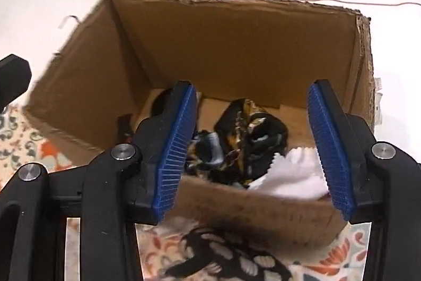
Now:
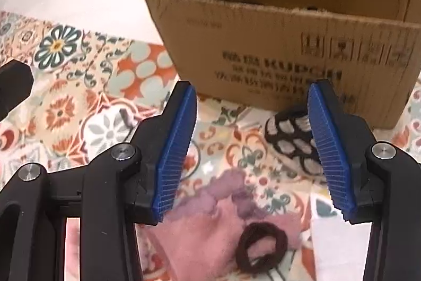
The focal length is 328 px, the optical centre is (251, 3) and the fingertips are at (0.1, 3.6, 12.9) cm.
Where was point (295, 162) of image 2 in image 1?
[217, 278]
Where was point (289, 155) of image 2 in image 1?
[211, 270]
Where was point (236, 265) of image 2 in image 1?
out of view
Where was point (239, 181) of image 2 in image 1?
out of view
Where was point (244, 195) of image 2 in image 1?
out of view
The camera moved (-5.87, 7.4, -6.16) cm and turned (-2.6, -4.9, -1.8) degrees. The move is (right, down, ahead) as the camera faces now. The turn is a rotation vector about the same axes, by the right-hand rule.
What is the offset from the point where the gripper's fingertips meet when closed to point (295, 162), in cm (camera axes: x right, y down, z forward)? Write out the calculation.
Match in image 1: (217, 278)
Lens distortion: too large to triangulate
Depth by eye: about 27.3 cm
Right of the camera: about 4.0 cm
Down from the camera: about 14.6 cm
Offset = (right, down, depth) - fingertips = (4.0, 14.6, 27.3) - (0.1, 3.6, 12.9) = (3.9, 11.0, 14.4) cm
If I closed now, would that point be between the fingertips? no
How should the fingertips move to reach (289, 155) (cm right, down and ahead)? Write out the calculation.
Match in image 1: (211, 270)
Lens distortion: too large to triangulate
Depth by eye: about 27.6 cm
Right of the camera: about 3.5 cm
Down from the camera: about 14.0 cm
Offset = (right, down, depth) - fingertips = (3.5, 14.0, 27.6) - (0.1, 3.6, 12.9) = (3.4, 10.4, 14.7) cm
If I closed now, would that point be between the fingertips? no
